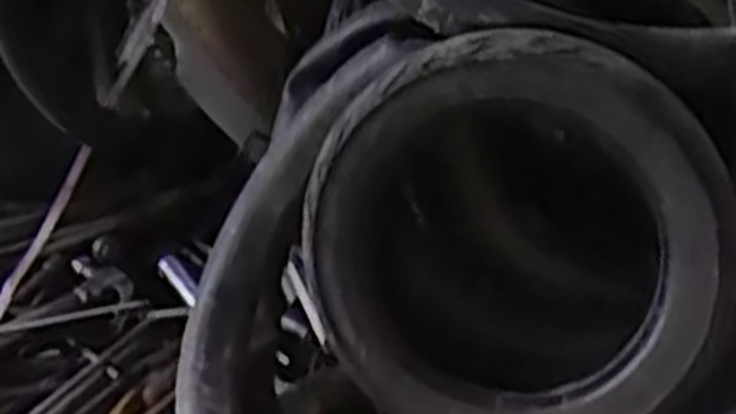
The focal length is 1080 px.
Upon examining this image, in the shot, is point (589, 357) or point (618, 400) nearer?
point (618, 400)

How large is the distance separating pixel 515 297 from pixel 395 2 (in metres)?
0.321

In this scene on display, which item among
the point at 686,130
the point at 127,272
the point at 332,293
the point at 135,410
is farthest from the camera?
the point at 127,272

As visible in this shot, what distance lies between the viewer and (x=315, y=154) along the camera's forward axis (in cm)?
103.3

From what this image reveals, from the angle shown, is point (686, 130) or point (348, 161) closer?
point (686, 130)

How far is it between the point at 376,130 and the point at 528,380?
32.2 cm

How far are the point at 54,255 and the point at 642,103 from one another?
2.495 ft

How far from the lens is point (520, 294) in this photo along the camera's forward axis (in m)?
1.085

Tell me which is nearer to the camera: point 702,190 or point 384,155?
point 702,190

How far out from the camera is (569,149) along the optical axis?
936mm

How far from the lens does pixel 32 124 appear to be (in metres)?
1.338

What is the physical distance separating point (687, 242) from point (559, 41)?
201mm

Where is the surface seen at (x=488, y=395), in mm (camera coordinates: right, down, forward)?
(110, 171, 984)

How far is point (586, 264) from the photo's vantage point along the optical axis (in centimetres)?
103.2

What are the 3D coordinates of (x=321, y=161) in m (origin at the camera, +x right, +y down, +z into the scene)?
(-0.043, -0.042, 1.016)

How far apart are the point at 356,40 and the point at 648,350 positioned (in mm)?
403

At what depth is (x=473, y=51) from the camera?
2.974ft

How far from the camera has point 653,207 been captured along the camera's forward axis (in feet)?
3.064

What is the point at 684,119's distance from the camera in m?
0.891

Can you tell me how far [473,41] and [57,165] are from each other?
0.635 m

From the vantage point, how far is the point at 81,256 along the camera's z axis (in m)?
1.331

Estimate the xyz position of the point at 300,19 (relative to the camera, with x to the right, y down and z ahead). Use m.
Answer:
(-0.076, -0.213, 1.237)

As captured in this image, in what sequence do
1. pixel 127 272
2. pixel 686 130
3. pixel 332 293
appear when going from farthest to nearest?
pixel 127 272
pixel 332 293
pixel 686 130
